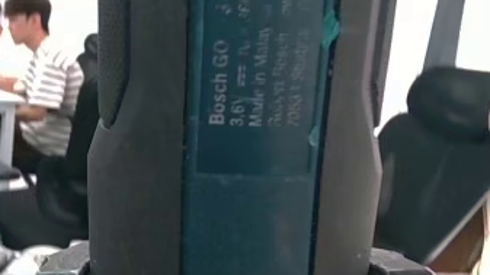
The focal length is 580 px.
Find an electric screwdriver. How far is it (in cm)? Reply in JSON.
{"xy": [246, 29], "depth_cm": 6.0}
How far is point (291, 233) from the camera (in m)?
0.066
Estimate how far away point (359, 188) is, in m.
0.069
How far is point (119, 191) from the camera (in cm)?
7.0
